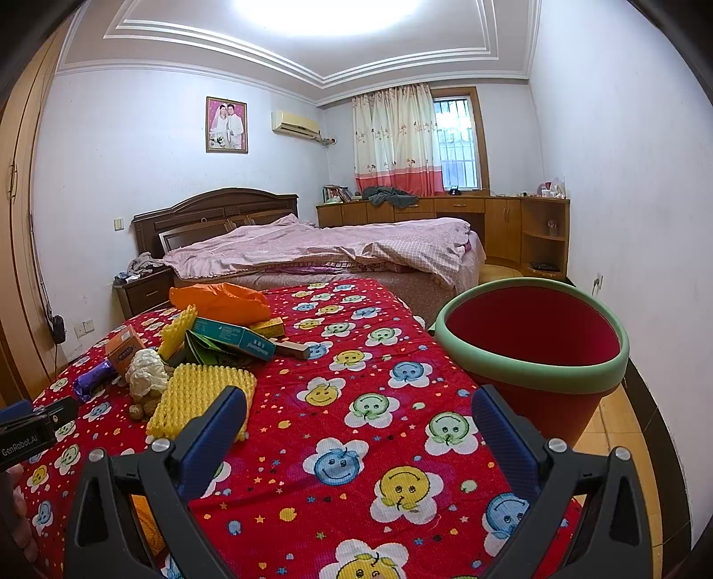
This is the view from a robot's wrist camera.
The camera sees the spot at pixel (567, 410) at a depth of 0.5ft.
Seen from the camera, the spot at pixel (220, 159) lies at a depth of 7.3ft.
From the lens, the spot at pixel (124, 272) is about 4.8ft away.
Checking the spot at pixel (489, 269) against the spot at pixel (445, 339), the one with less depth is the spot at pixel (445, 339).
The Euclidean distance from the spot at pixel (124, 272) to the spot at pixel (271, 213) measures 5.8ft.
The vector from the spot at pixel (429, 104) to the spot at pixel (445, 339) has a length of 12.5ft.
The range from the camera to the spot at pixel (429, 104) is 9.1ft.
